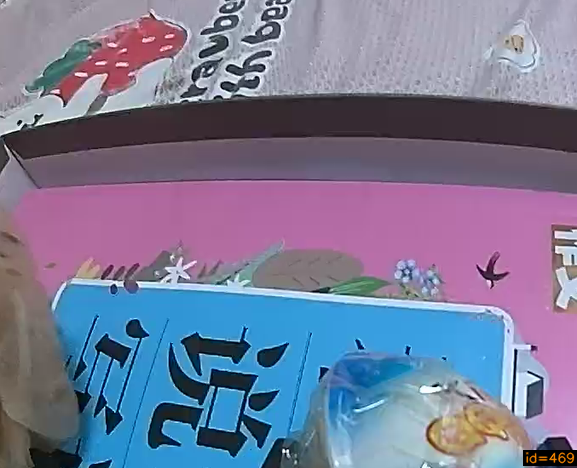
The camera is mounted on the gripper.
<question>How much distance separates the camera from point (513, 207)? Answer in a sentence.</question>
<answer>I'd estimate 16.0 cm.</answer>
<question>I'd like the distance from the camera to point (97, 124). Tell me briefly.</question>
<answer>21.3 cm, roughly.</answer>
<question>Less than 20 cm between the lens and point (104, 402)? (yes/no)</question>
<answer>Yes</answer>
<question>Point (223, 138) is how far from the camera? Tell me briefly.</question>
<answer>Close to 19.9 cm.</answer>
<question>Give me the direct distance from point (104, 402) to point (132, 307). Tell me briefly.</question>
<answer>About 3.5 cm, straight-line.</answer>
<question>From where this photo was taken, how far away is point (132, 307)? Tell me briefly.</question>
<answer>Roughly 17.7 cm from the viewpoint.</answer>
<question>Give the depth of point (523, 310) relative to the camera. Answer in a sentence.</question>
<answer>I'd estimate 13.8 cm.</answer>
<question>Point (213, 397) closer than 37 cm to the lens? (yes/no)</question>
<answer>Yes</answer>
